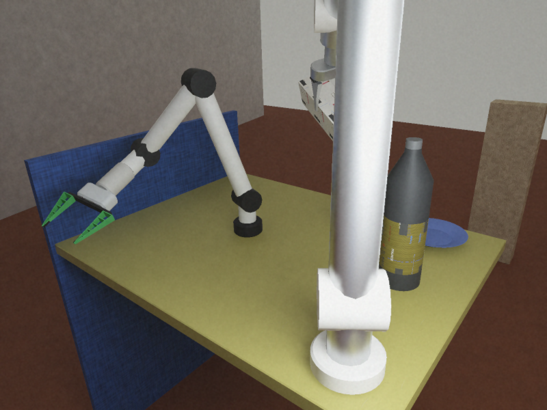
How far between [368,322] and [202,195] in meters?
0.90

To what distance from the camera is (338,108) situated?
492 millimetres

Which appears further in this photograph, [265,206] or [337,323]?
[265,206]

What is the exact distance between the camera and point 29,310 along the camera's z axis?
6.707 ft

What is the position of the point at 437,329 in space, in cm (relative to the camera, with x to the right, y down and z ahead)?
(29.8, 22.6, 75.8)

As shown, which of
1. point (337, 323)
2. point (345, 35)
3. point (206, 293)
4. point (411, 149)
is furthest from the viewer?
point (206, 293)

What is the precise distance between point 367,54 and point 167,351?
4.485 ft

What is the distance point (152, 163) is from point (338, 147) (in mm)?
651

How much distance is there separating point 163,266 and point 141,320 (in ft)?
1.67

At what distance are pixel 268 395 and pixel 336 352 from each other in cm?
102.8

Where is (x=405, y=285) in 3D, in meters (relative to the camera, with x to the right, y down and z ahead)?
(0.273, 0.166, 0.860)

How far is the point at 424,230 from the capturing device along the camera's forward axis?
823mm

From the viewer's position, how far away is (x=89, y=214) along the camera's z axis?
1.15 metres

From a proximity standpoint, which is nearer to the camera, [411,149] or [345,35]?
[345,35]

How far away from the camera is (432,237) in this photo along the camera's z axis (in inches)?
42.01

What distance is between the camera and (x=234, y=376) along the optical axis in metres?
1.63

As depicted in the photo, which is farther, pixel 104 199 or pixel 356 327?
pixel 104 199

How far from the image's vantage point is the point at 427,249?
1019 mm

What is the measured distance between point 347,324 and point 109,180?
2.108 ft

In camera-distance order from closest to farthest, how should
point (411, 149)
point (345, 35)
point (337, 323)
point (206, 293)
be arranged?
point (345, 35) < point (337, 323) < point (411, 149) < point (206, 293)

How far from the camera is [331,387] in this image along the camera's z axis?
63.2cm

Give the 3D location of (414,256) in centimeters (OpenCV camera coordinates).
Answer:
(28.3, 10.3, 83.5)

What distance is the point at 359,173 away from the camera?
0.51 metres
